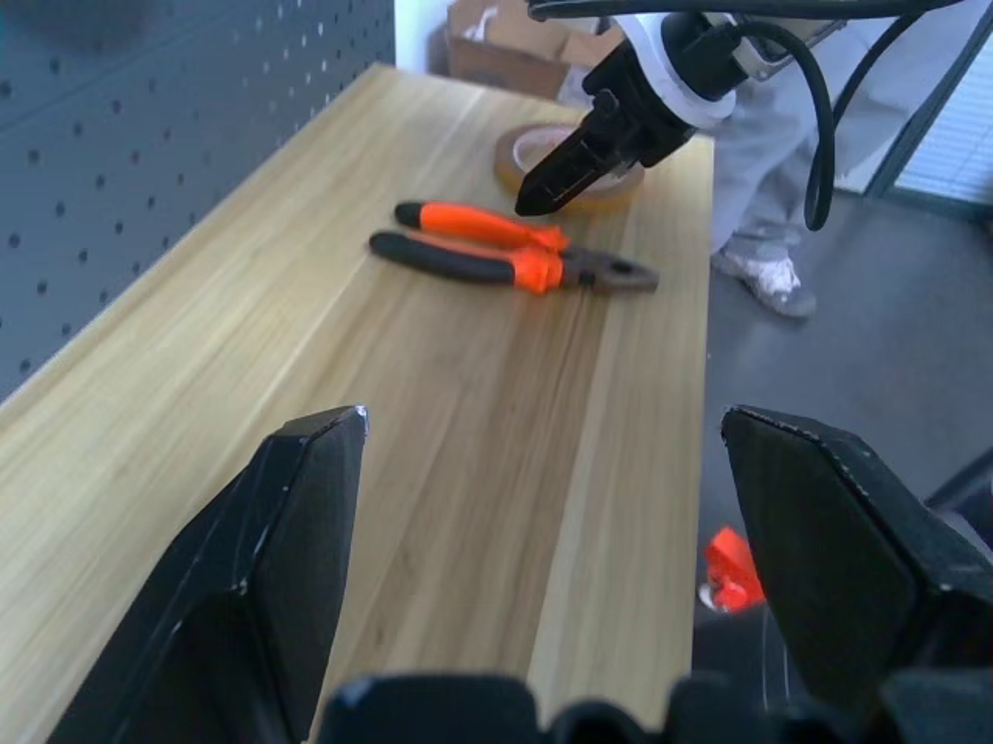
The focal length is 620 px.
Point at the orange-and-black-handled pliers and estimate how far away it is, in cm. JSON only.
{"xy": [515, 254], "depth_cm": 34.4}
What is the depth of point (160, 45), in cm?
29.5
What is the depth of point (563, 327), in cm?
33.4
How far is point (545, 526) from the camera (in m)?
0.257
